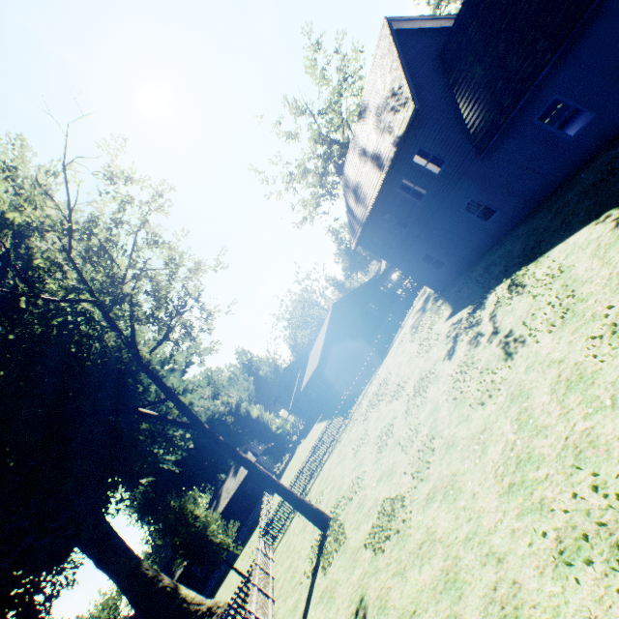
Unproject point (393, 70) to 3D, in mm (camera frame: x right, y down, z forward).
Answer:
(4175, -11946, 15445)

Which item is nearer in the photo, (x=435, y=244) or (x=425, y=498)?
(x=425, y=498)

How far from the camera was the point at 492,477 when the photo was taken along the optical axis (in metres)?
6.29

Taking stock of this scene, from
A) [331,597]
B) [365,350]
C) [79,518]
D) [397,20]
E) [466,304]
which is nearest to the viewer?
[331,597]

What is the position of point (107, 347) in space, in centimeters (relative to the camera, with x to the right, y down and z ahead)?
(-846, 160, 1298)

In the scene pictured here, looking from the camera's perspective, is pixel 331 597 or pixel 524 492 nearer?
pixel 524 492

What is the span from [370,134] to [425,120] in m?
5.44

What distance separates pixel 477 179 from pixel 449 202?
190cm

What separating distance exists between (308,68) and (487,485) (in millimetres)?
34436

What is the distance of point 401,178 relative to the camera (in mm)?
16875

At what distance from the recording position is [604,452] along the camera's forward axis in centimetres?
453

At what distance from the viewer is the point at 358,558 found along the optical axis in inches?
368

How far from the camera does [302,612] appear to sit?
34.9 ft

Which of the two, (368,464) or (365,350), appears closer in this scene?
(368,464)

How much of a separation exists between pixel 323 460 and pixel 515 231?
19591mm

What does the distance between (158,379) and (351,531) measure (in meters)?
10.0

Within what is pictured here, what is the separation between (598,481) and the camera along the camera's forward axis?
437 cm

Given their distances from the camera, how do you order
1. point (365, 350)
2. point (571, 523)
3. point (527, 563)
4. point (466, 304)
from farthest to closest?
point (365, 350) > point (466, 304) > point (527, 563) > point (571, 523)

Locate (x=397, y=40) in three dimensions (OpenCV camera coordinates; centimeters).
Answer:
(463, -1424, 1636)

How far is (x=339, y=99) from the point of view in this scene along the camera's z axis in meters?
30.0

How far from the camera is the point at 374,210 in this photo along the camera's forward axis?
781 inches

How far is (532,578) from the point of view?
4.38 meters

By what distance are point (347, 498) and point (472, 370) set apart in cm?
786
